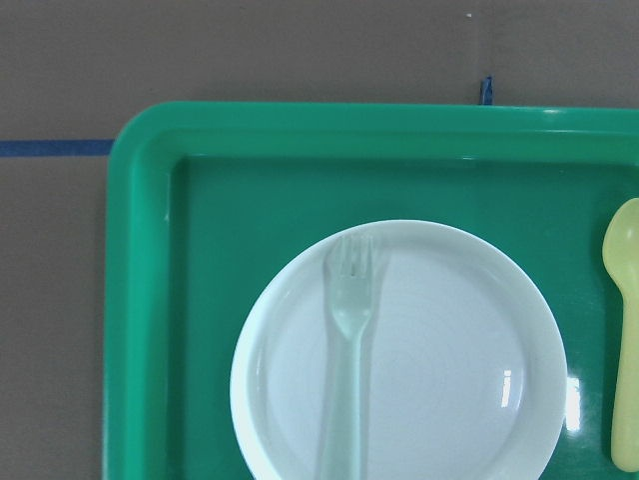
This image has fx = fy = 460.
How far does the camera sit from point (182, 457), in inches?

10.9 inches.

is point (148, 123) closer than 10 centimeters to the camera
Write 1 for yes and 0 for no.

0

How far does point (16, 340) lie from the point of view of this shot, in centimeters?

28.2 centimeters.

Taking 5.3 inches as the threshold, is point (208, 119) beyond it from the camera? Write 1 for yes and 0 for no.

1

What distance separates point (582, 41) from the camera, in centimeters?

27.8 centimeters.

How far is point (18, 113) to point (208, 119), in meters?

0.129 meters.

